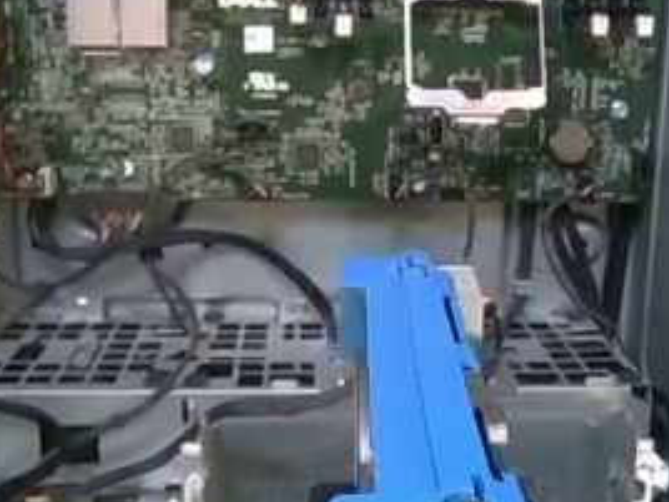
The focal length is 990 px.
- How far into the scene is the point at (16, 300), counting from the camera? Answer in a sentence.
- Seen from the camera, the point at (16, 300) lies at a depth of 488 mm.
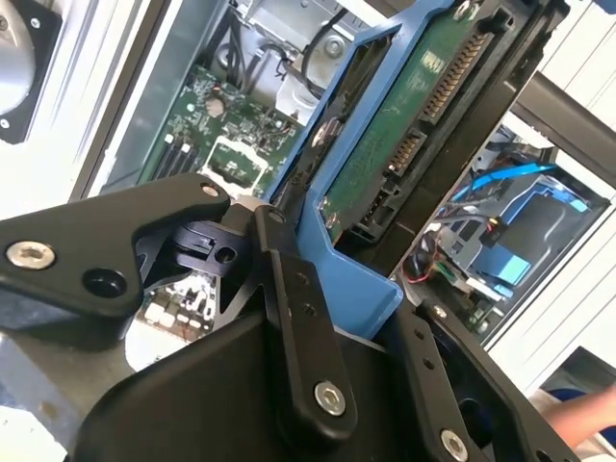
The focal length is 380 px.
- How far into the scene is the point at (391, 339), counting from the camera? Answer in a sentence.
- Seen from the camera, the point at (391, 339) lies at a depth of 103 mm.
